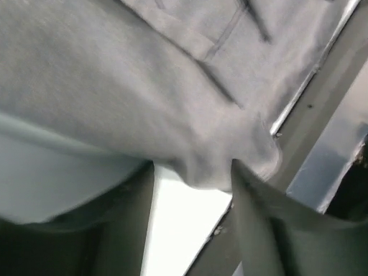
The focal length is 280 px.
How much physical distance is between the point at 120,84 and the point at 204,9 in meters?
0.05

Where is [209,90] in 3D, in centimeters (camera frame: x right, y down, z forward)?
(1.4, -2.7, 15.8)

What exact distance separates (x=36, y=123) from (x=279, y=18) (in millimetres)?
129

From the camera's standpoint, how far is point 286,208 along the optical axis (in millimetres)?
82

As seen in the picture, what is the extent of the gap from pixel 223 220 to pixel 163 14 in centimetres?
20.2

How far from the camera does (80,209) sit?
0.09 meters

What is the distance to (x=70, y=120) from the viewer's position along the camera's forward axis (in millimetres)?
106

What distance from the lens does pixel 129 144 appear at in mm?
132

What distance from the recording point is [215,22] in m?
0.13

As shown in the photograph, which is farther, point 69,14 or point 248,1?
point 248,1

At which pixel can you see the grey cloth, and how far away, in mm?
(207, 159), 172 mm

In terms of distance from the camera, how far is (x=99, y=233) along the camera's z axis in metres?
0.07

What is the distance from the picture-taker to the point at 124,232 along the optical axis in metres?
0.09

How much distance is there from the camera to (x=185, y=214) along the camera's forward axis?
0.21m

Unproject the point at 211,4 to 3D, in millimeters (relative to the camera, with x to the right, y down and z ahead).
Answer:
(13, -61, 126)

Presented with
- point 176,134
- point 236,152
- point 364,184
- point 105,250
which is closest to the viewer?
point 105,250

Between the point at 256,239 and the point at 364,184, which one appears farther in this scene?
the point at 364,184

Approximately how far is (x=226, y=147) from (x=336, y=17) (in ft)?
0.52
